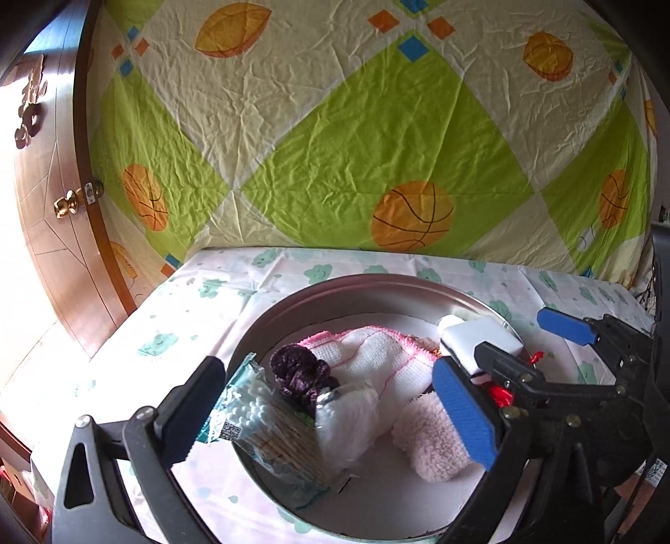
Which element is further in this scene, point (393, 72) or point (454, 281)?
point (454, 281)

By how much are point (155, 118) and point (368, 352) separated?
545 millimetres

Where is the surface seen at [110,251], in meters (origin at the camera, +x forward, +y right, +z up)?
(0.490, -0.574, 0.092)

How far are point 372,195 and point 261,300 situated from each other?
9.44 inches

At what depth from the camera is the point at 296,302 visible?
26.5cm

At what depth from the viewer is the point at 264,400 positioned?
0.459 ft

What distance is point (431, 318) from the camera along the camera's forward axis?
0.297 meters

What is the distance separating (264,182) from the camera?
40.2cm

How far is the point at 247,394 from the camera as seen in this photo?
14.2cm

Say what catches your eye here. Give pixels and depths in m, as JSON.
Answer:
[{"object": "cotton-swab packet", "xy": [268, 423], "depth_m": 0.130}]

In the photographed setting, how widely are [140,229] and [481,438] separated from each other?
2.339 feet

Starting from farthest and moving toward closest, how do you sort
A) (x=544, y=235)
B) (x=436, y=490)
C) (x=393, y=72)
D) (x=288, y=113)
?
1. (x=544, y=235)
2. (x=288, y=113)
3. (x=393, y=72)
4. (x=436, y=490)

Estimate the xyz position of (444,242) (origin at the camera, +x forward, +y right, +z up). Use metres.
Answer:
(0.440, 0.219, 0.082)

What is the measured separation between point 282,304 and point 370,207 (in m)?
0.244

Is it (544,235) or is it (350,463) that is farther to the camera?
(544,235)

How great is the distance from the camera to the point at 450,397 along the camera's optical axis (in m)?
0.090

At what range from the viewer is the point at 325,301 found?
28.8cm

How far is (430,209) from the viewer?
39.3cm
